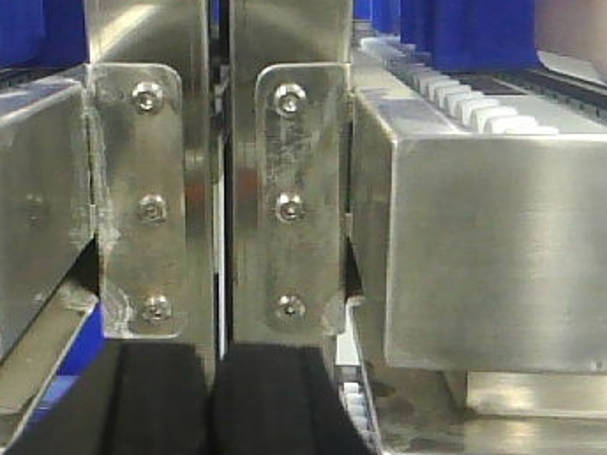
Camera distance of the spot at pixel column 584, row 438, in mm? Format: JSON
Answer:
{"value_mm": 292}
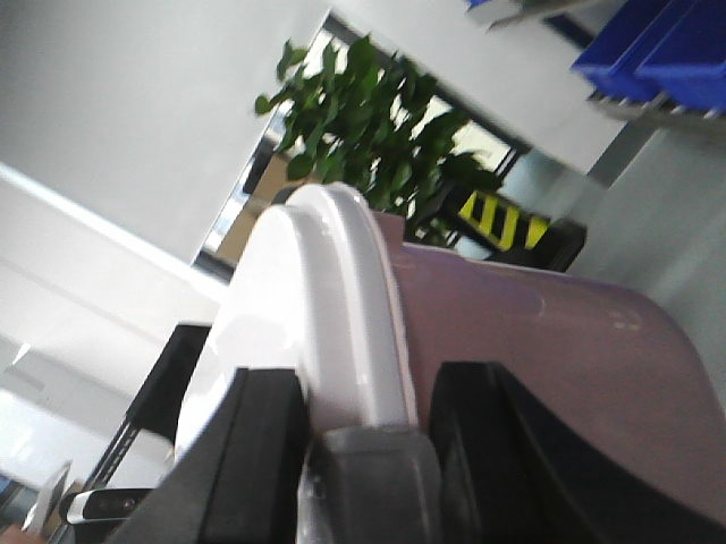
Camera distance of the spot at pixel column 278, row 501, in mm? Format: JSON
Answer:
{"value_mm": 82}
